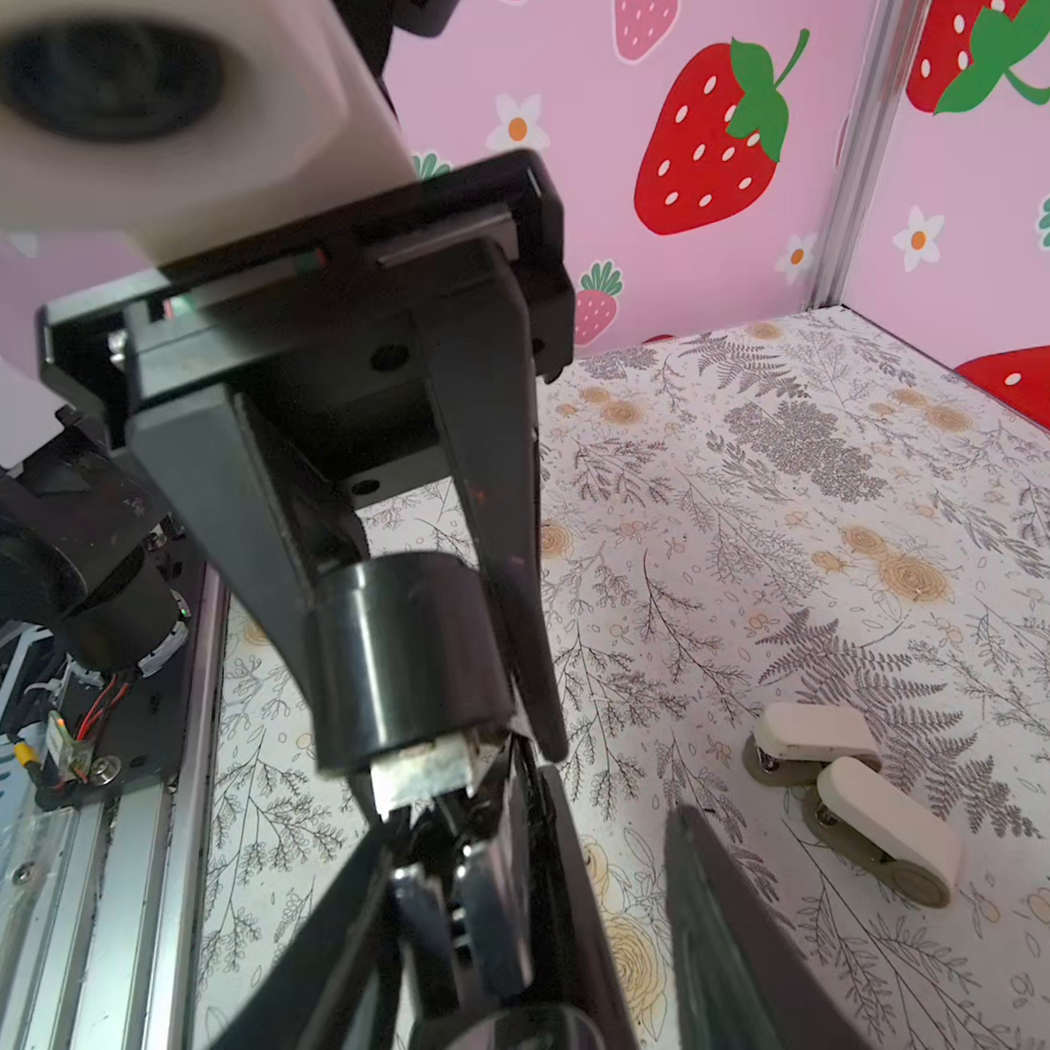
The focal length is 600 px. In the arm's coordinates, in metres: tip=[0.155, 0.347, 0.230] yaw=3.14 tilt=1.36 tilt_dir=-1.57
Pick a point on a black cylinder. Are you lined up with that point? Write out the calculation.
Black cylinder: pixel (397, 659)
Going straight down, the gripper lands at: (533, 844)
Error right in the picture ≈ -0.017 m
Error up in the picture ≈ 0.007 m
Picture right, in the arm's axes = (cos(yaw), sin(yaw)) = (cos(3.14), sin(3.14)) = (-1.000, 0.002)
Picture up, in the arm's axes = (-sin(yaw), cos(yaw)) = (-0.002, -1.000)
Move = error right × picture right + error up × picture up = -0.017 × (-1.000, 0.002) + 0.007 × (-0.002, -1.000) = (0.017, -0.007) m
Goal = tip + move = (0.155, 0.347) + (0.017, -0.007) = (0.172, 0.340) m
Length of the move = √(0.017² + (-0.007)²) = 0.018 m
Lined up (within 0.02 m)? 0.018 < 0.02, so yes
